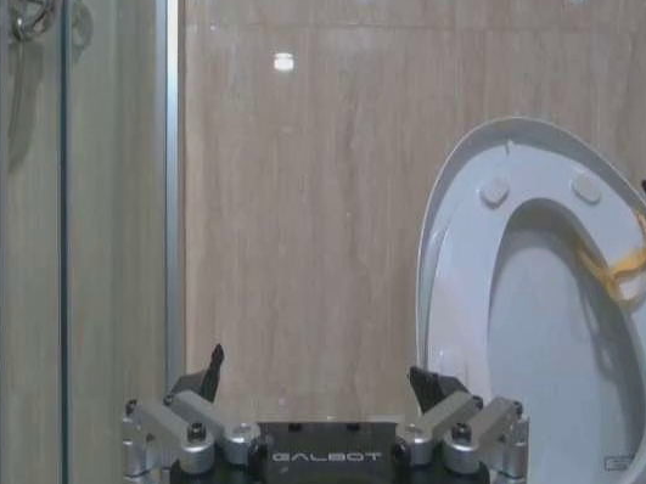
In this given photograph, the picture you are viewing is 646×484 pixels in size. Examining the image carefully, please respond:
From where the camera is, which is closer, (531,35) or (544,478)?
(544,478)

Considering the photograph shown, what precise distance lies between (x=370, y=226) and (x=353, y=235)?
0.123ft

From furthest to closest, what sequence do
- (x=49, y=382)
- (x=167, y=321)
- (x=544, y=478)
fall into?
1. (x=167, y=321)
2. (x=544, y=478)
3. (x=49, y=382)

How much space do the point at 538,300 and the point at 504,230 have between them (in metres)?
0.099

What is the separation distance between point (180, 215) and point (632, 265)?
0.721 metres

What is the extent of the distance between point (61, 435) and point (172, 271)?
35.6cm

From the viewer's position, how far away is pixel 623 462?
542 mm

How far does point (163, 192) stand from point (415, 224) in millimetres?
498

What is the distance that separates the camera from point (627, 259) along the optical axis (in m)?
0.553

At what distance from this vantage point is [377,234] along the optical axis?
808 millimetres

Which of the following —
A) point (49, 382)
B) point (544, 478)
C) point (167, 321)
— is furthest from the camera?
point (167, 321)

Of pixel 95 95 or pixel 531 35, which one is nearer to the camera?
pixel 95 95

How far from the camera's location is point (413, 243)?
0.821 m

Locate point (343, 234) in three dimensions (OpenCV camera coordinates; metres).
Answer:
(0.039, -0.012, 0.800)

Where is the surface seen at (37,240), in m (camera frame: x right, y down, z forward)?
(-0.269, -0.001, 0.352)

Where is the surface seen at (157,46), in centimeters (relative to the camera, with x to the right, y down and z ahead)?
(-31.1, -27.3, 72.0)

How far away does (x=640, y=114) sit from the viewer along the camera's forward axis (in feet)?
2.895

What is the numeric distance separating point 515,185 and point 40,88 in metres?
0.610

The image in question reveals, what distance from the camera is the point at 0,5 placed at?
1.154ft

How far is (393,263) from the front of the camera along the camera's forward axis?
31.83 inches

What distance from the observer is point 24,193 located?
1.136 ft

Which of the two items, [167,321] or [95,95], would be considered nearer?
[95,95]

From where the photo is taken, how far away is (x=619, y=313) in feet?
1.850
